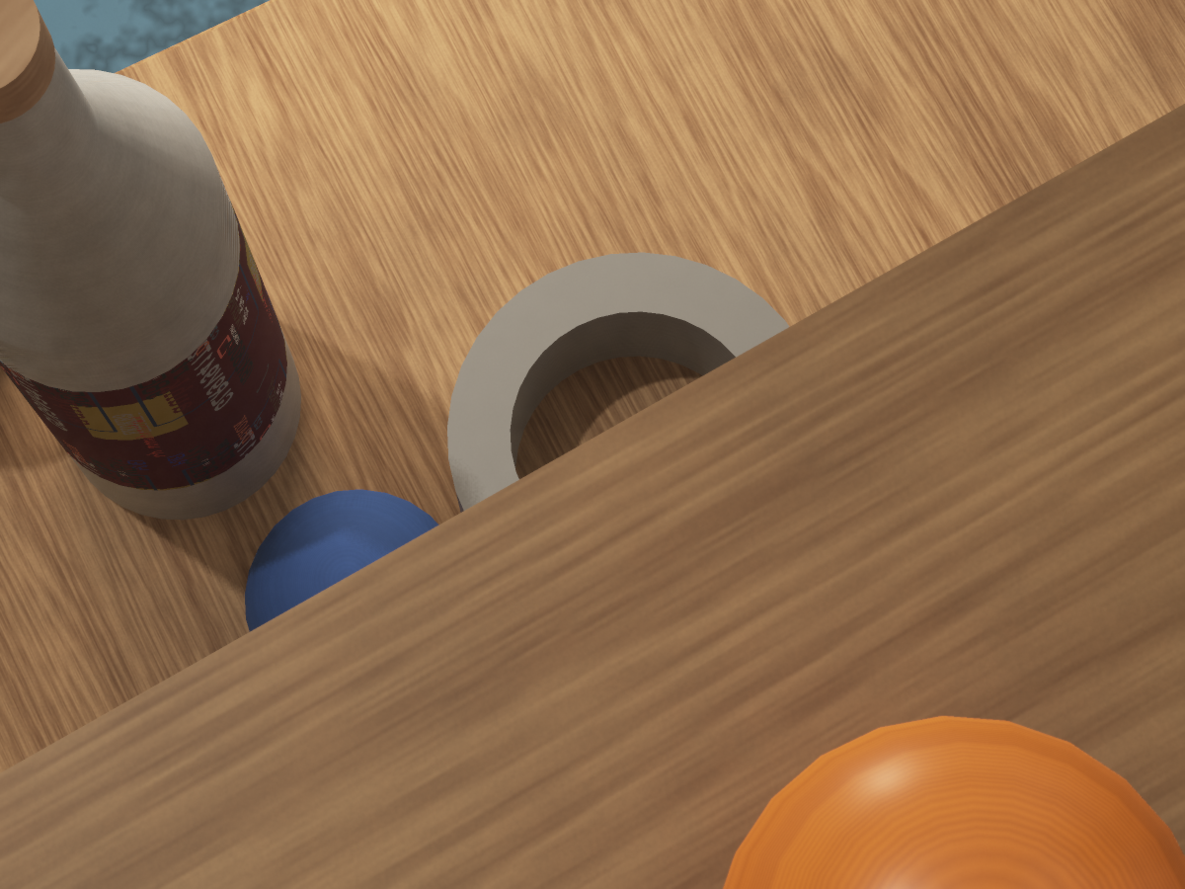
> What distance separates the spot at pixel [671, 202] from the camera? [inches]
Roughly 35.4 inches from the viewpoint.
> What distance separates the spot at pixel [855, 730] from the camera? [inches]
Roughly 16.9 inches from the viewpoint.
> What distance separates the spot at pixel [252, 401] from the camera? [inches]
Roughly 31.8 inches from the viewpoint.
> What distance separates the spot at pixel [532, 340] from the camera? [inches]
Roughly 33.0 inches from the viewpoint.
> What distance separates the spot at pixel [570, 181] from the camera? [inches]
Roughly 35.5 inches from the viewpoint.
